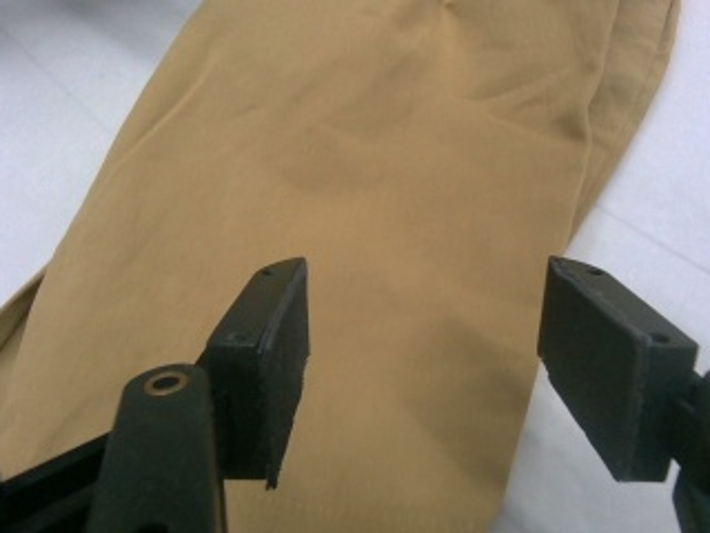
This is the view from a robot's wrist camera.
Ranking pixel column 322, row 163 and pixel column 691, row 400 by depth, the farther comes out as pixel column 322, row 163.
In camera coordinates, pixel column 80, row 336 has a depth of 15.8 cm.
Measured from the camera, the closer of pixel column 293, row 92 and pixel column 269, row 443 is pixel column 269, row 443.
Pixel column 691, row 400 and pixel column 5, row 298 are 20.5 cm apart.
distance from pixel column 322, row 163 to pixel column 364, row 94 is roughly 3.6 cm
